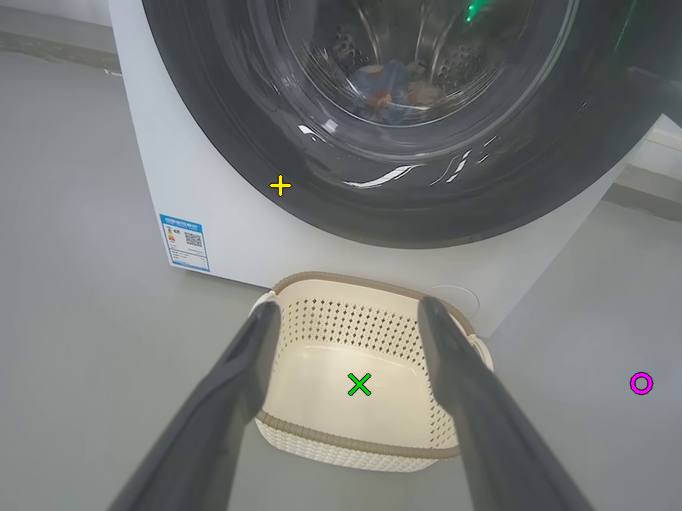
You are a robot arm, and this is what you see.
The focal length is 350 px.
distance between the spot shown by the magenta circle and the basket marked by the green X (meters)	0.530
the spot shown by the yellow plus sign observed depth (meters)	0.401
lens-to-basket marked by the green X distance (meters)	0.522
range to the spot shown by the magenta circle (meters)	0.596
